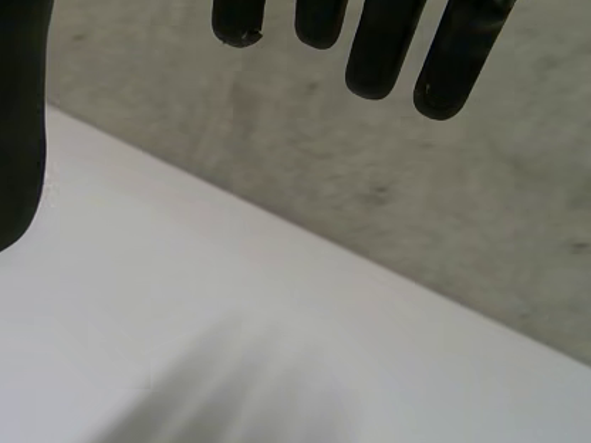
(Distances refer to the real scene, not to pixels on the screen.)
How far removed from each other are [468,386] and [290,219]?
26.5 cm

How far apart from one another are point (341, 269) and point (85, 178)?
0.272m

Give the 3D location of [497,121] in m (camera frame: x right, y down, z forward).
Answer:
(0.205, -0.103, 0.586)

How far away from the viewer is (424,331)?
0.540 meters

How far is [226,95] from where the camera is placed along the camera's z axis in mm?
647

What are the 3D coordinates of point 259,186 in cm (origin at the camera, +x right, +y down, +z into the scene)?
(-4.3, -4.2, 65.9)

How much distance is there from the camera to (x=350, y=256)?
2.022 ft

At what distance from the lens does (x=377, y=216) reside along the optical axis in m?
0.633

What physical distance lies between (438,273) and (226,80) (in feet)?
1.056

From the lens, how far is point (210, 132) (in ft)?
2.168

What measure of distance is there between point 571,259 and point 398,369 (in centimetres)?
25.0

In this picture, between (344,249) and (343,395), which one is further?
(344,249)

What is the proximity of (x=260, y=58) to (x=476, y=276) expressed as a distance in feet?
1.098

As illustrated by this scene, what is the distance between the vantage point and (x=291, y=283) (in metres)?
0.511

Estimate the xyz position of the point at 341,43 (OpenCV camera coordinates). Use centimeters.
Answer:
(5.0, -19.5, 60.6)

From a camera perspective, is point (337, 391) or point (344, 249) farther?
point (344, 249)

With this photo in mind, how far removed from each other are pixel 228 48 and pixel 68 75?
223mm

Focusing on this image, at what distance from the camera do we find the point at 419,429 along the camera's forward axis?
16.08 inches

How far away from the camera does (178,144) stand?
2.209 feet

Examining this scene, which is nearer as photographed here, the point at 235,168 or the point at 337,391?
the point at 337,391

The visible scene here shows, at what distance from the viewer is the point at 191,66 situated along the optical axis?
651 millimetres
